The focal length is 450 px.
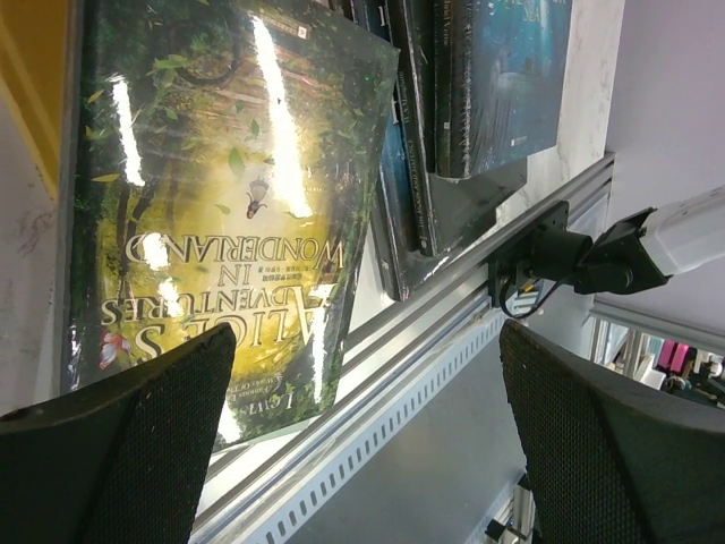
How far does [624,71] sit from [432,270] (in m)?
0.530

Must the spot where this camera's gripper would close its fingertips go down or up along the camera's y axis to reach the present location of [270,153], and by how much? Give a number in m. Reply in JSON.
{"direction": "up", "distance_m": 0.072}

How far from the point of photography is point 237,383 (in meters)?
0.218

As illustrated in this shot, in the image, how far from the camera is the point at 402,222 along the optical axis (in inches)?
12.88

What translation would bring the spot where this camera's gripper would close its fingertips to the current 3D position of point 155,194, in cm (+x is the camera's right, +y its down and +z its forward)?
(-7.8, -4.8, 1.5)

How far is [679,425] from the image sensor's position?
0.064 meters

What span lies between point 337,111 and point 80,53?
109 millimetres

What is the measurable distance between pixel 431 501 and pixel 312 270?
421mm

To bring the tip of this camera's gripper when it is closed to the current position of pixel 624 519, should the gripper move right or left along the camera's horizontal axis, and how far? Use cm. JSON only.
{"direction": "right", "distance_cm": 4.6}

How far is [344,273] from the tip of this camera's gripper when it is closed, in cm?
10.7

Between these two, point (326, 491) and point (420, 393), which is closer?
point (326, 491)

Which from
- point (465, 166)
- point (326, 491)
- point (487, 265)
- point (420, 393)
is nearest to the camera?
point (465, 166)

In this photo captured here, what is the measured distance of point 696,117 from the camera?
630 mm

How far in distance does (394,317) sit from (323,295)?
5.98 inches

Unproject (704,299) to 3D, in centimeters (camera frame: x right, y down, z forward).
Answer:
(54.4, 4.2, 71.3)

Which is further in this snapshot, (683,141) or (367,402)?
(683,141)

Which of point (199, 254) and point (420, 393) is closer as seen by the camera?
point (199, 254)

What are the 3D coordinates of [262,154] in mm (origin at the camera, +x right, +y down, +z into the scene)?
(-46, -52, 193)

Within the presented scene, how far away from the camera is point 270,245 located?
0.688ft

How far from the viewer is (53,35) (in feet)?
0.527

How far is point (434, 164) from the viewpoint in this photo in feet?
1.002

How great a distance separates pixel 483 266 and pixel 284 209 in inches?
12.58

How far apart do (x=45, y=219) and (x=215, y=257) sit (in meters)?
0.073

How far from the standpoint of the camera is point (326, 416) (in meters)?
0.351

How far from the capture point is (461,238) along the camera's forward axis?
1.232ft

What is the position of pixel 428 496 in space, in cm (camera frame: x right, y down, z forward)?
(7.1, 26.6, 52.7)

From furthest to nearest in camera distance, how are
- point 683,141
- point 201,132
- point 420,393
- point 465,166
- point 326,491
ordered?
point 683,141
point 420,393
point 326,491
point 465,166
point 201,132
